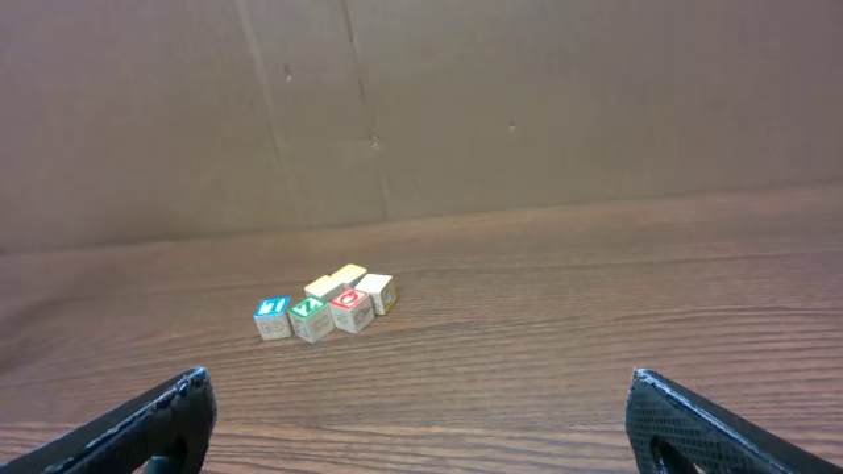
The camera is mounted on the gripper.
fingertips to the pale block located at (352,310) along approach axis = 26.9 centimetres
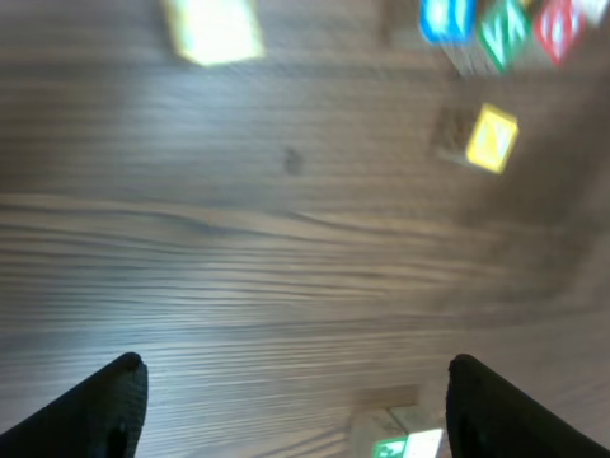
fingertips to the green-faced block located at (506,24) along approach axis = 17.1 centimetres
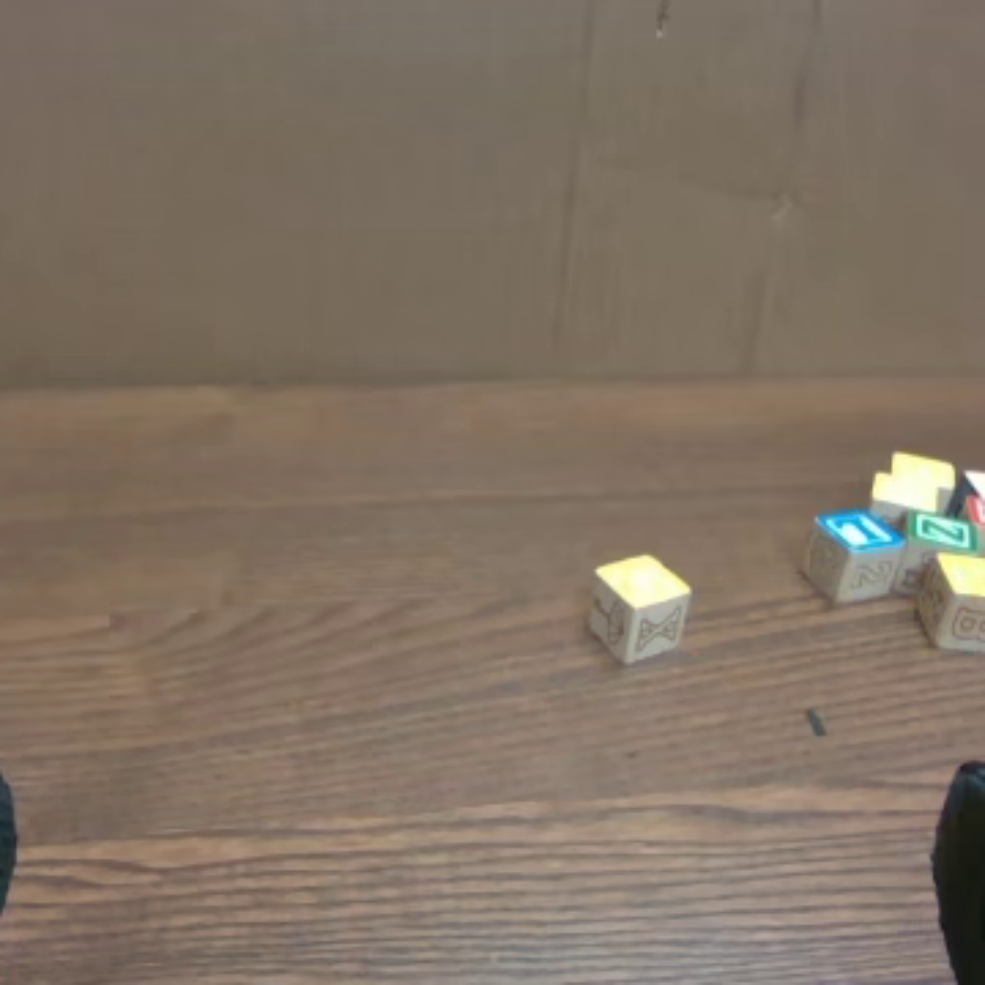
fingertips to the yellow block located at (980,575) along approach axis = 25.9 centimetres
